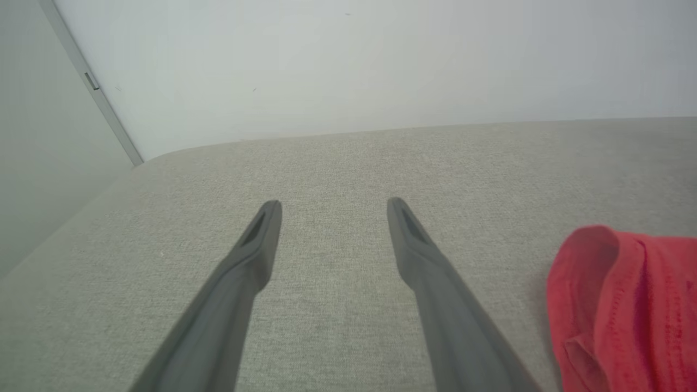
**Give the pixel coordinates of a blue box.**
I can't spot any blue box.

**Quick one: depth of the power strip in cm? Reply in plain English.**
I can't tell, because I don't see any power strip.

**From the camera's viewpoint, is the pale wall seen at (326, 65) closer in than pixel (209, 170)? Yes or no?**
no

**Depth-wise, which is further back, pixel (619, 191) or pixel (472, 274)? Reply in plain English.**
Pixel (619, 191) lies farther out.

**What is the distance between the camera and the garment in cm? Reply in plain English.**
Maybe 12.1 cm.

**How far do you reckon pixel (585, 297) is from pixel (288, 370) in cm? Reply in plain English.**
~17.0 cm

